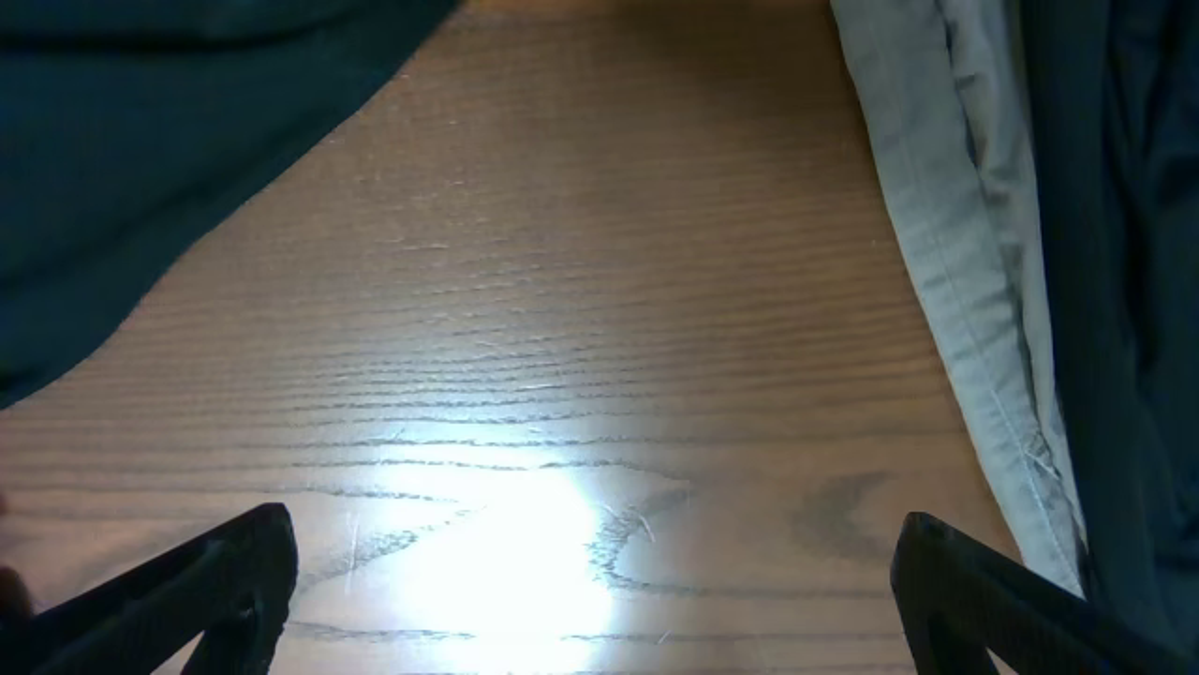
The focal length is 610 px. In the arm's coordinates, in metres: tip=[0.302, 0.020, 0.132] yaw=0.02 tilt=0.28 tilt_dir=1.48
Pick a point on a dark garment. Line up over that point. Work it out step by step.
Dark garment: at (173, 96)
Spot straight below the gripper: (584, 368)
Error right in the picture ≈ -0.147 m
Error up in the picture ≈ 0.099 m
Picture right, in the arm's axes = (cos(yaw), sin(yaw)) = (cos(0.02), sin(0.02)) = (1.000, 0.020)
Picture up, in the arm's axes = (-sin(yaw), cos(yaw)) = (-0.020, 1.000)
Move = error right * picture right + error up * picture up = -0.147 * (1.000, 0.020) + 0.099 * (-0.020, 1.000) = (-0.149, 0.096) m
Target = tip + move = (0.302, 0.020) + (-0.149, 0.096) = (0.153, 0.116) m
Distance to move = sqrt((-0.149)^2 + 0.096^2) = 0.177 m
Lined up already (within 0.02 m)? 0.177 >= 0.02, so no
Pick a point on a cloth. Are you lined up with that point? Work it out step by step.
Cloth: at (930, 49)
Spot straight below the gripper: (584, 368)
Error right in the picture ≈ 0.119 m
Error up in the picture ≈ 0.116 m
Picture right, in the arm's axes = (cos(yaw), sin(yaw)) = (cos(0.02), sin(0.02)) = (1.000, 0.020)
Picture up, in the arm's axes = (-sin(yaw), cos(yaw)) = (-0.020, 1.000)
Move = error right * picture right + error up * picture up = 0.119 * (1.000, 0.020) + 0.116 * (-0.020, 1.000) = (0.117, 0.118) m
Target = tip + move = (0.302, 0.020) + (0.117, 0.118) = (0.419, 0.138) m
Distance to move = sqrt(0.117^2 + 0.118^2) = 0.166 m
Lined up (within 0.02 m)? 0.166 >= 0.02, so no
